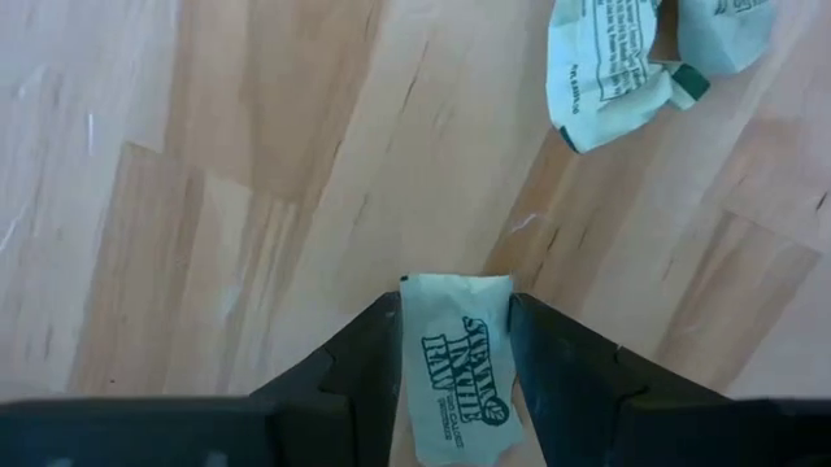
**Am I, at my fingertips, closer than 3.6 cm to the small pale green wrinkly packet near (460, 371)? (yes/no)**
Yes

